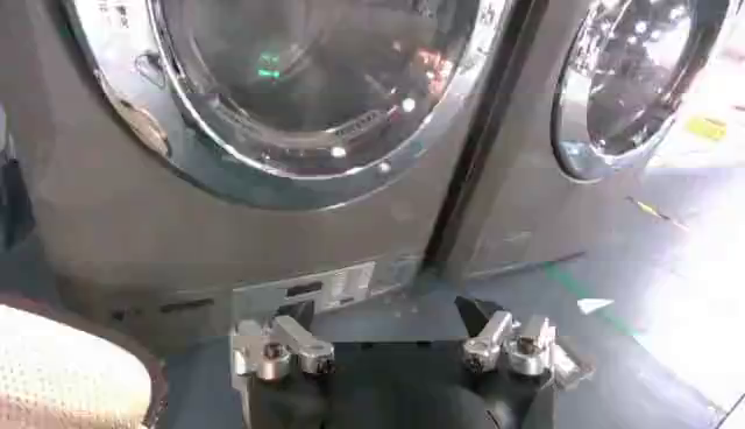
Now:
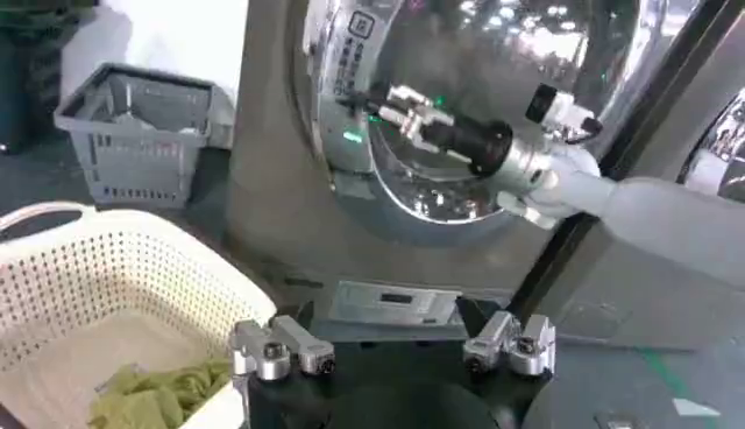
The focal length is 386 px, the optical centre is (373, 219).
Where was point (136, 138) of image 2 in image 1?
out of view
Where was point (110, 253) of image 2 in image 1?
out of view
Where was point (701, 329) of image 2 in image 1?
[587, 232]
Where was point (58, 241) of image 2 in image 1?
out of view
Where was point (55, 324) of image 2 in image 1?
out of view
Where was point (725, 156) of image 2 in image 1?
[585, 72]
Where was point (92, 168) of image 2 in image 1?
out of view
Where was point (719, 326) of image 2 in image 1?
[599, 225]
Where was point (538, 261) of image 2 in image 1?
[442, 208]
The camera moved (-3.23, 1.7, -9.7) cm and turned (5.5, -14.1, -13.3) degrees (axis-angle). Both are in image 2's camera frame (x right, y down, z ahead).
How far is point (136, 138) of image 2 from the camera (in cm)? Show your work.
Match in image 1: out of view, so can't triangulate
Depth by eye ≈ 77.5 cm
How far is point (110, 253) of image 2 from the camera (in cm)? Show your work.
Match in image 1: out of view, so can't triangulate
Depth by eye ≈ 61.3 cm
